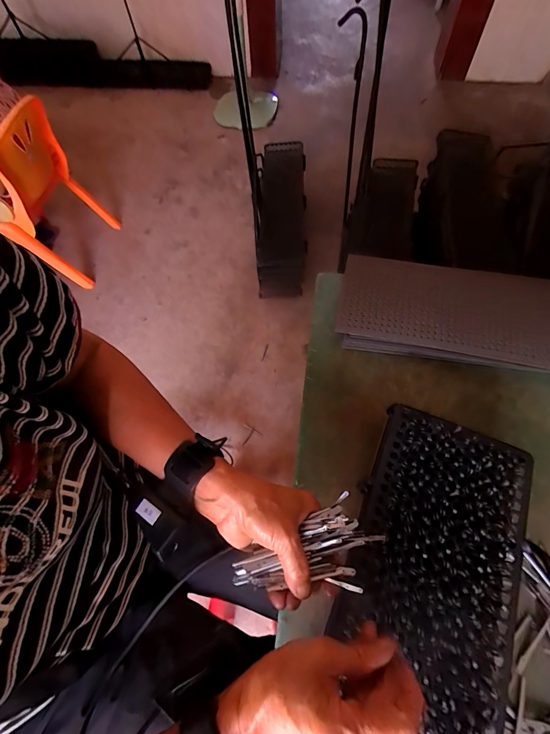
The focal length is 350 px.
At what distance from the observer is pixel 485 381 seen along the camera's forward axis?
477mm

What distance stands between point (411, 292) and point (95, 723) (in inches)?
23.99

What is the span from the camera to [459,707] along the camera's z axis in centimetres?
26.6

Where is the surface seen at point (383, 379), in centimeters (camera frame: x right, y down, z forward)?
(14.9, 1.7, 48.2)

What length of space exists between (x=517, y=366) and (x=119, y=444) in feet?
1.60

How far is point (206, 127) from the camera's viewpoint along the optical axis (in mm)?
1562

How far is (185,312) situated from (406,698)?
1.14 metres

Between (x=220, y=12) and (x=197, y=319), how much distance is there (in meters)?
1.23

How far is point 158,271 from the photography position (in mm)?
1296

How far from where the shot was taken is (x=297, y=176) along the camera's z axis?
122.0cm

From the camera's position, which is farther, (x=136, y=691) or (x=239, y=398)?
(x=239, y=398)

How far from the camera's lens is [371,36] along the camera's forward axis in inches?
24.69

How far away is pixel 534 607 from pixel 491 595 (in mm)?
119

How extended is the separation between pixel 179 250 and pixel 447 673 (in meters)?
1.36

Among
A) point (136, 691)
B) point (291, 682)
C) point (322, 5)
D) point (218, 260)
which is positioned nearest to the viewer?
point (291, 682)

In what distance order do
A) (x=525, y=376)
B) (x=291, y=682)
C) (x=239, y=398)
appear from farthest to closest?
(x=239, y=398) → (x=525, y=376) → (x=291, y=682)

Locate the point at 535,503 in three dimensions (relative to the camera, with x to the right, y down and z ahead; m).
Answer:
(0.305, 0.160, 0.410)

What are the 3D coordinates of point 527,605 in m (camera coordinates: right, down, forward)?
(0.263, 0.248, 0.365)

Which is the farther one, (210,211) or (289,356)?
(210,211)

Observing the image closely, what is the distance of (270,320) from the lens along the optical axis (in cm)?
119.2

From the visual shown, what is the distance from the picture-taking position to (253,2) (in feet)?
4.37

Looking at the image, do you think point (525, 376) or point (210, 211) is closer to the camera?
point (525, 376)

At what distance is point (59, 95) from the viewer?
5.362 ft
